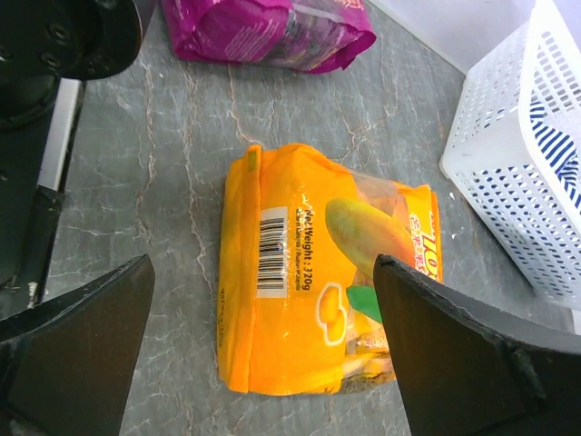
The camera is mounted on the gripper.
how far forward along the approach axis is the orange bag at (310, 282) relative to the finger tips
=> Roughly 19 millimetres
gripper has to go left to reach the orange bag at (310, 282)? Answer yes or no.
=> No
